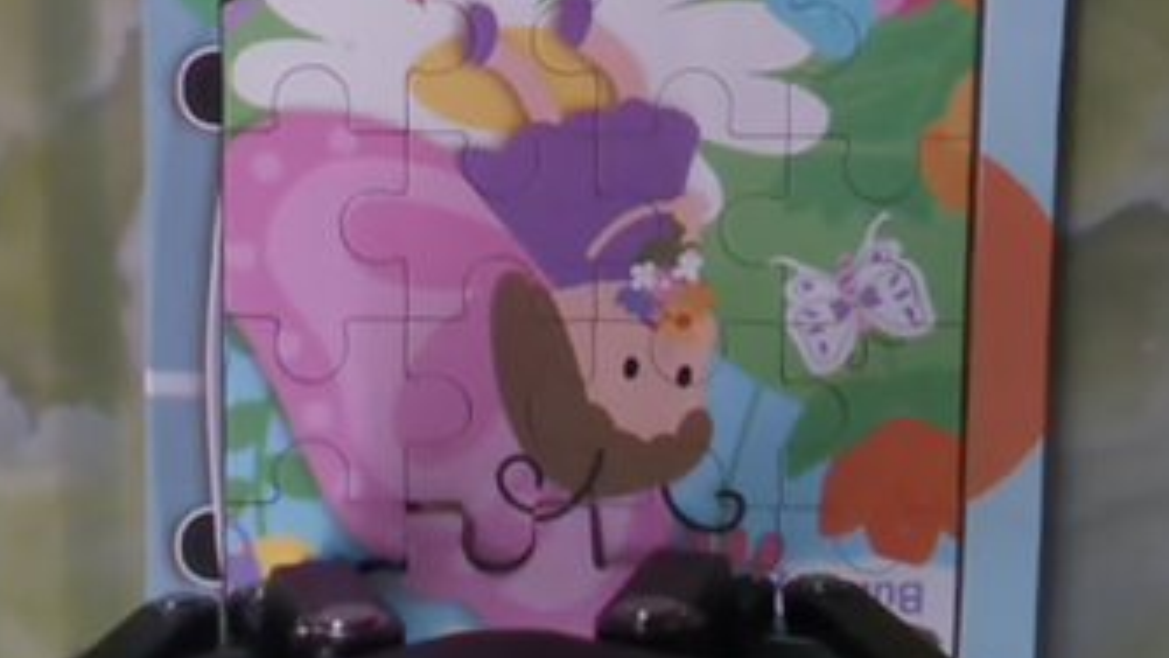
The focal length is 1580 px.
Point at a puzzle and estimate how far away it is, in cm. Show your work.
Location: (631, 222)
Opposite edges: (214, 264), (1047, 273)
Apparent size = √((1047 - 214)² + (273 - 264)²) = 833 px
Actual size ≈ 13.8 cm
Depth = focal length · actual size / apparent size = 1580 · 13.8 / 833 = 26.2 cm
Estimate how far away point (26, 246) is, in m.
0.264
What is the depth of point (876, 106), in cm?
25.9
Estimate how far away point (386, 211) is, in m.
0.259
